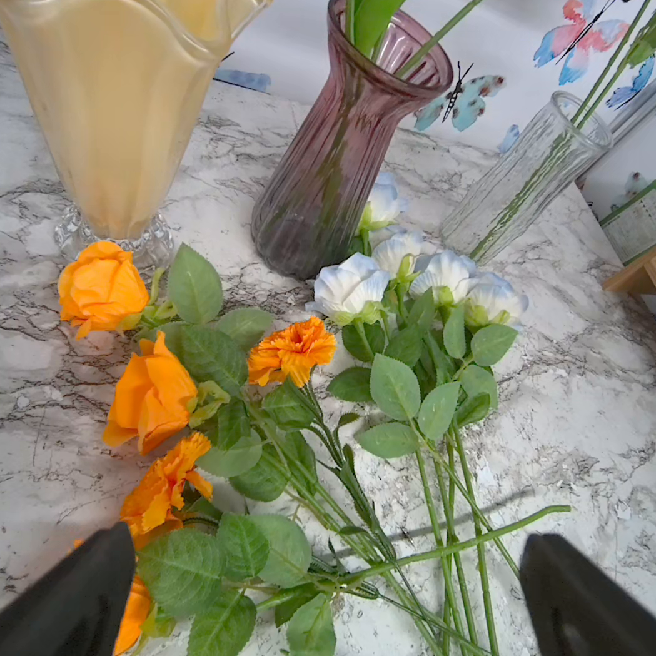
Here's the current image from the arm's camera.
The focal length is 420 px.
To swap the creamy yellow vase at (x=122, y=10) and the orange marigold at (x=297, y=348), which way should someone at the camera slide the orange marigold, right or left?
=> left
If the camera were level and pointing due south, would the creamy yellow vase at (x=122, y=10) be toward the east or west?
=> east
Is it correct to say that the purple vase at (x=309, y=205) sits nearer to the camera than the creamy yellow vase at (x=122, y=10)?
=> no
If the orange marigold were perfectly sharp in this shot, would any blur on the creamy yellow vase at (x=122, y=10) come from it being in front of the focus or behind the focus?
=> in front of the focus
